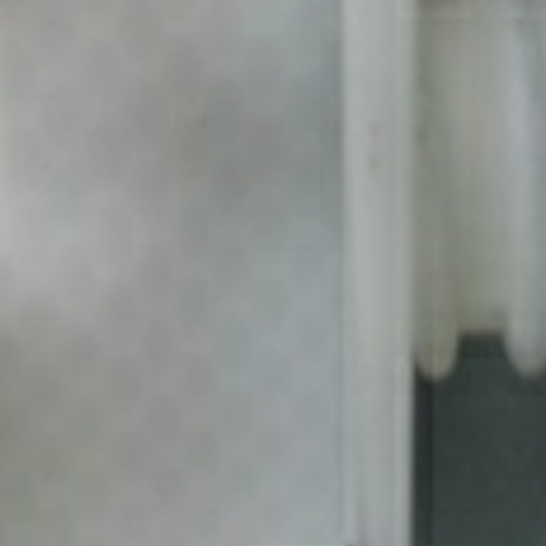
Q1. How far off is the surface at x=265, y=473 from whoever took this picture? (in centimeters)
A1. 11.8 centimeters.

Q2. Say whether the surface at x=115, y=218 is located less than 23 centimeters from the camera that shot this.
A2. Yes.

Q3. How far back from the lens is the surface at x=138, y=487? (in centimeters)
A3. 11.9 centimeters.

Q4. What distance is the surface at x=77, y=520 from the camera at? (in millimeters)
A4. 120 millimeters.

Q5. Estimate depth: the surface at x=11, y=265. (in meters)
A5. 0.112 meters.

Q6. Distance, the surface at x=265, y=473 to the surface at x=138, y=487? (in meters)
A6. 0.020 meters.

